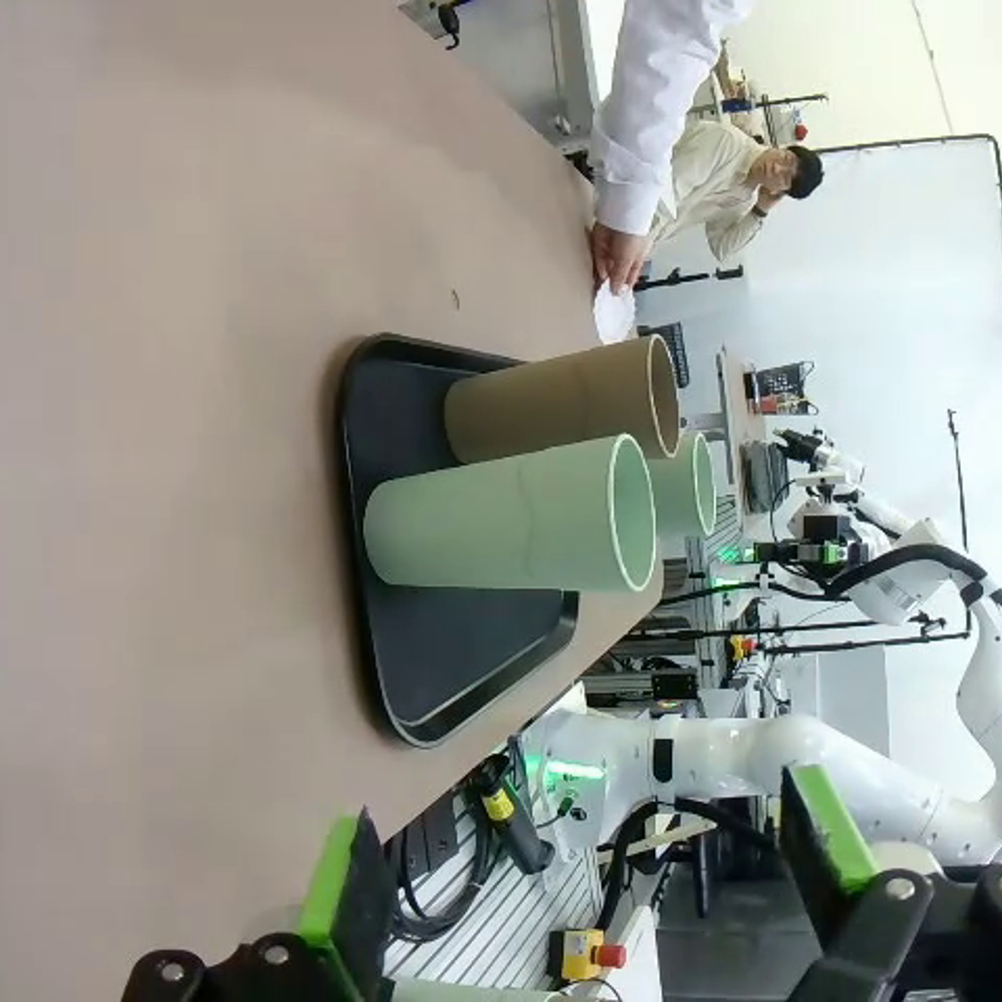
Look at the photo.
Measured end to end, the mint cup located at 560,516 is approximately 0.172 m.
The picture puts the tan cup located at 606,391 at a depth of 0.486 m.
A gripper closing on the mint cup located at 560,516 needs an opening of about 0.071 m.
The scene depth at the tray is 0.509 m.
